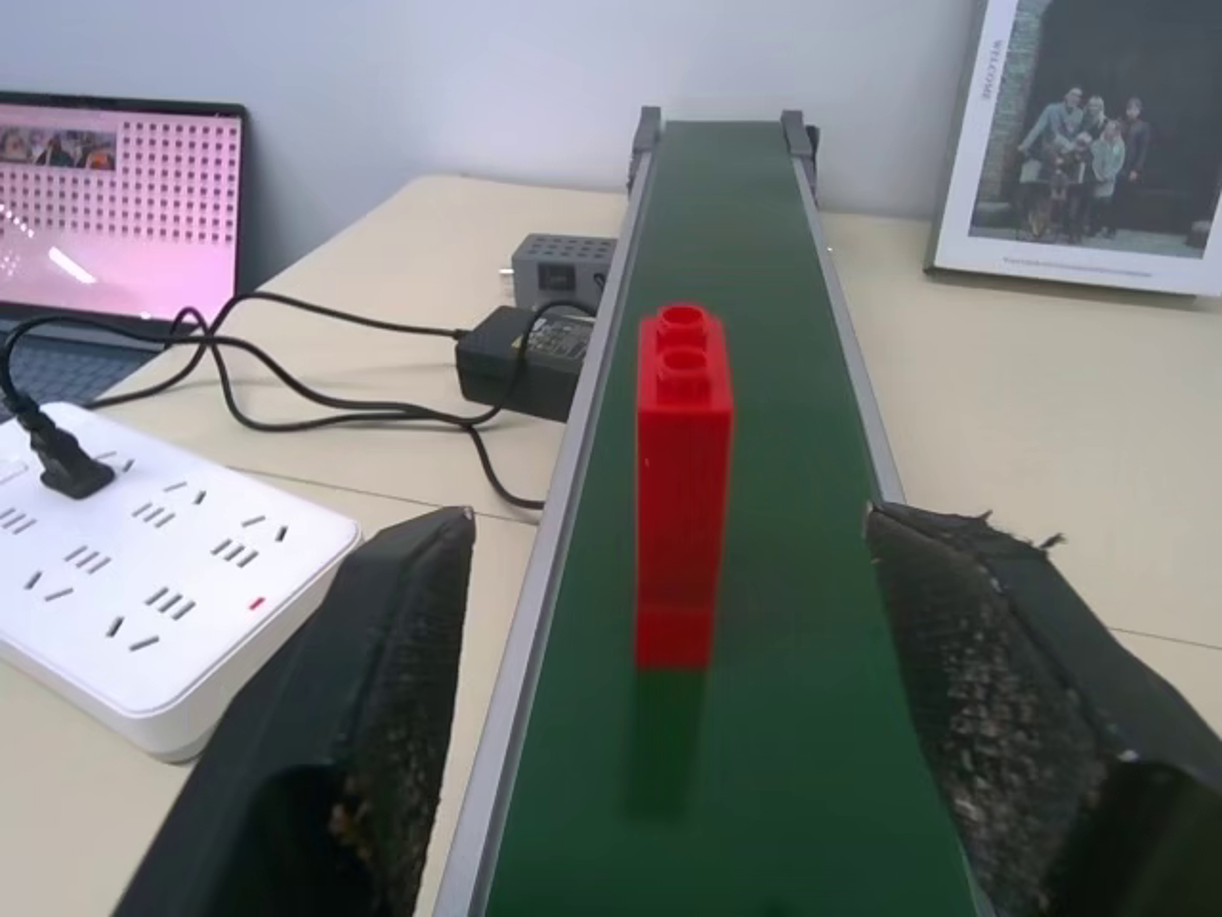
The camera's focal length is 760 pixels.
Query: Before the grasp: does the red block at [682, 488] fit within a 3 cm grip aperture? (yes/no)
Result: Yes
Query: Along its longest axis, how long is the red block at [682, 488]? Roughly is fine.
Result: Approximately 8 cm
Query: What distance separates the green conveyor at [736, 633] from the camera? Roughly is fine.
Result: Approximately 17 cm
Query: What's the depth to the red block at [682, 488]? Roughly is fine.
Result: Approximately 13 cm
